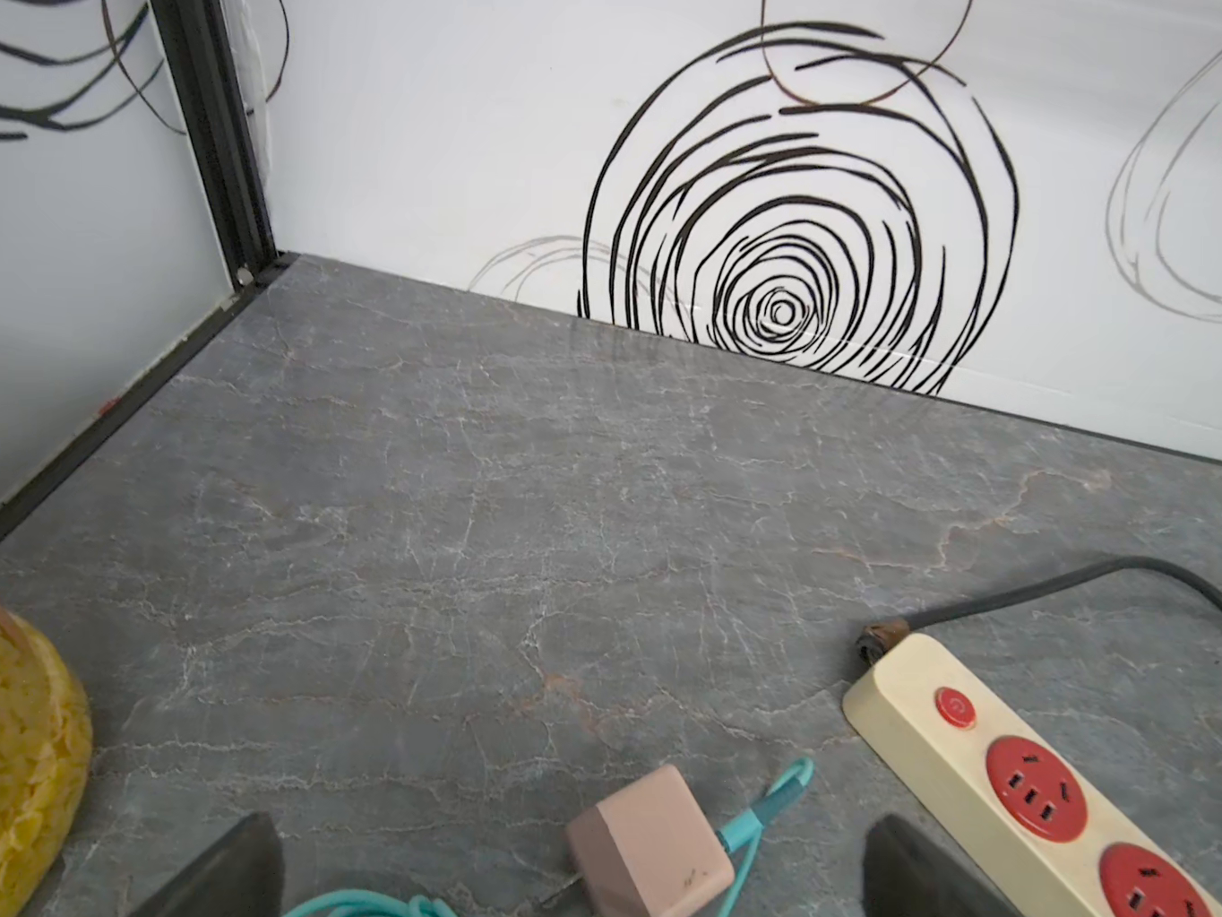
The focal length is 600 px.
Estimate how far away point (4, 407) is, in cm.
32.8
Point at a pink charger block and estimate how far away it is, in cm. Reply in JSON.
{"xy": [653, 856], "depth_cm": 20.0}
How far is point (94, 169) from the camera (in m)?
0.365
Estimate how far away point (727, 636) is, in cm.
29.5
